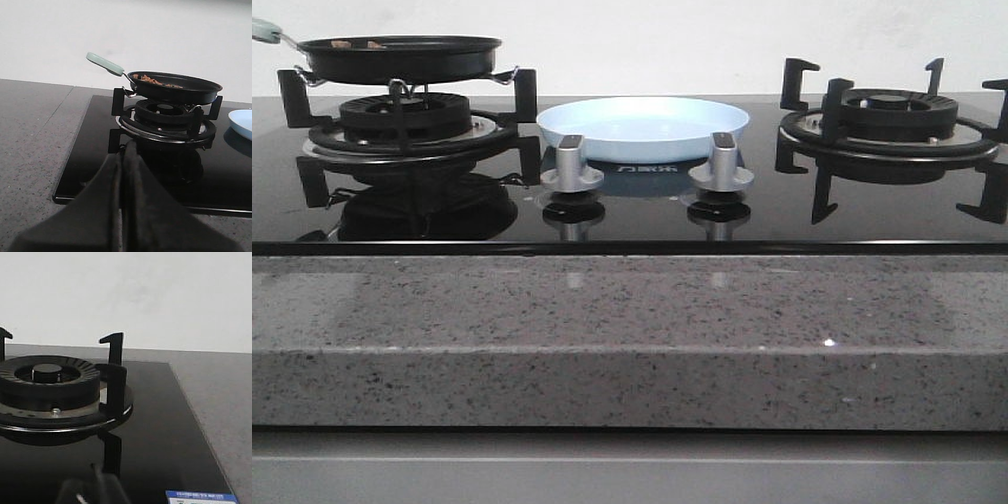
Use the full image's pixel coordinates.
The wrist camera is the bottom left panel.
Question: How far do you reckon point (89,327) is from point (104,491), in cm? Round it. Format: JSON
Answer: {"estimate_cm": 64}

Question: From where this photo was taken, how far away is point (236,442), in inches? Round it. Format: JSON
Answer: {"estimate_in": 16}

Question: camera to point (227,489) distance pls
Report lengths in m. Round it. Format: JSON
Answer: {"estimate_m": 0.31}

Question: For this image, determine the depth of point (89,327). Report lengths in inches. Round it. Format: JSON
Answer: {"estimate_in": 29}

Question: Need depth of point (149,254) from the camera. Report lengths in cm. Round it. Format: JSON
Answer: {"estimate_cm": 70}

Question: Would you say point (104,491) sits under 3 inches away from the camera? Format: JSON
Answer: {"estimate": false}

